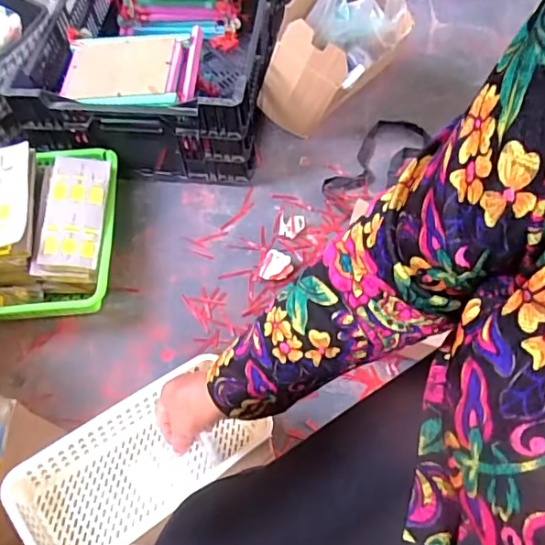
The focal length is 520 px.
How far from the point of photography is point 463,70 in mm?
1175

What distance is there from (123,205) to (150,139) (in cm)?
13.4

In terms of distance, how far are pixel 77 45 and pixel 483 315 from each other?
0.974 m

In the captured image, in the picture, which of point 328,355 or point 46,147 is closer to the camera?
point 328,355

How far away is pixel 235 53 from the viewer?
120.6 cm

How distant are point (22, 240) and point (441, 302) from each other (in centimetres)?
70.0

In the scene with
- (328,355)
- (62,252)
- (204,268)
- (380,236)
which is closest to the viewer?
(380,236)

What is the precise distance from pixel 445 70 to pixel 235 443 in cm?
95.3

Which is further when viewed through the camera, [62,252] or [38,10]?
[38,10]

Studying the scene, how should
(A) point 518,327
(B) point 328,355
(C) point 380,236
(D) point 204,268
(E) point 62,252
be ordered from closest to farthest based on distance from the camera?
(A) point 518,327 < (C) point 380,236 < (B) point 328,355 < (E) point 62,252 < (D) point 204,268

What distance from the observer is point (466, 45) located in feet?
4.035

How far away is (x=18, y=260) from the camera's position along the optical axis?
0.828 metres

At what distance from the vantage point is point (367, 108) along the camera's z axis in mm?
1105

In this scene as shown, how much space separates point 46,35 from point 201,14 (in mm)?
334

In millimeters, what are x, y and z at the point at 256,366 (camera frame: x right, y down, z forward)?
(-13, 82, 439)

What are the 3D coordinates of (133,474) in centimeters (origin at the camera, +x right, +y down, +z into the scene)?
(-15.5, 22.6, 56.2)

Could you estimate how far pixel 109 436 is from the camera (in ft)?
1.906

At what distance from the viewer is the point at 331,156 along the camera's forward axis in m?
1.047

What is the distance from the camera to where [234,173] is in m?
1.008

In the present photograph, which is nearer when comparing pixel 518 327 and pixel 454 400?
pixel 518 327

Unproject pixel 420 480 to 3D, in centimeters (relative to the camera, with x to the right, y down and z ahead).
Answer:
(8.8, 12.4, 29.8)

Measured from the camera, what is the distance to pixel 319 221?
3.149 ft

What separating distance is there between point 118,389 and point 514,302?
2.318 feet
